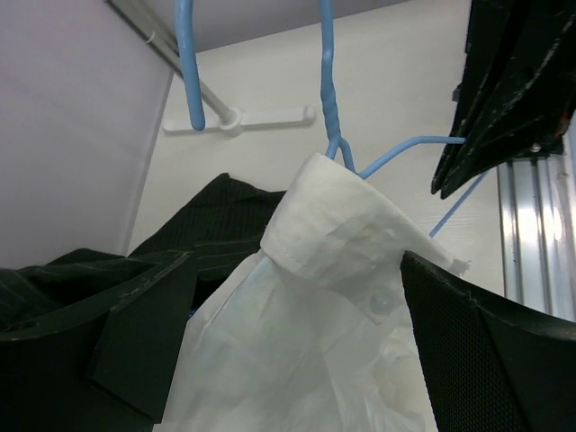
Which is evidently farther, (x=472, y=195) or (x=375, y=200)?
(x=472, y=195)

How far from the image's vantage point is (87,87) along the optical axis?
71.5 cm

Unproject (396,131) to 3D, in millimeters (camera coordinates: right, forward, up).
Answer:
(177, 600, 145)

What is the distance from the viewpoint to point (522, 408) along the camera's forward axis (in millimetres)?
69

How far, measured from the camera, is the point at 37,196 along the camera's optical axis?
0.62 metres

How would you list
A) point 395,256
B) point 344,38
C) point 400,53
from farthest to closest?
1. point 344,38
2. point 400,53
3. point 395,256

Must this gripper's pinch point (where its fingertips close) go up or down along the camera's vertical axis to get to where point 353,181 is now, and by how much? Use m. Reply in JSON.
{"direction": "up", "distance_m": 0.032}

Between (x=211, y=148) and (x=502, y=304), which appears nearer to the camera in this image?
(x=502, y=304)

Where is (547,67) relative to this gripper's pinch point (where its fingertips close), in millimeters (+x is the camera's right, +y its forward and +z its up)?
(141, 44, 102)

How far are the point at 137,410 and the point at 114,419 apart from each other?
0.01m

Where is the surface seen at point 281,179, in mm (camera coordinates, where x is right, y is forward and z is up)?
(-22, 660, 69)

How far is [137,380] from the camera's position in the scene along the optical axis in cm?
9.8

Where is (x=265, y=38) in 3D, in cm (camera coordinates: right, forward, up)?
(-6.4, 80.6, 41.1)

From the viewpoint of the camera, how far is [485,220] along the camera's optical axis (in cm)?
50.1

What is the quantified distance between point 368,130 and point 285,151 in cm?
16.0

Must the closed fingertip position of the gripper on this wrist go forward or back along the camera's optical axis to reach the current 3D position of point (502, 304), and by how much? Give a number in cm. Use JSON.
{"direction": "back", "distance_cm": 6.0}

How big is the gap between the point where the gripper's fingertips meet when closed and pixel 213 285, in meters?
0.22

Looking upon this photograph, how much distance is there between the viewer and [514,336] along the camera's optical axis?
7.0 centimetres

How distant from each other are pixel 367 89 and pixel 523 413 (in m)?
0.65

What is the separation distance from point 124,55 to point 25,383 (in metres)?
0.91

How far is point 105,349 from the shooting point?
0.08 metres

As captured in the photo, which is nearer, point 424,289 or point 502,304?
point 502,304

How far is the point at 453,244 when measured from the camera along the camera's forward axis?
0.51 meters

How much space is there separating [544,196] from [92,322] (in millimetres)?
564

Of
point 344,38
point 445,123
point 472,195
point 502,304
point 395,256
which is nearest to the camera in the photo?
point 502,304

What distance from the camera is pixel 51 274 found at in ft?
0.92

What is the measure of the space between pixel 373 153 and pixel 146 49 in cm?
63.7
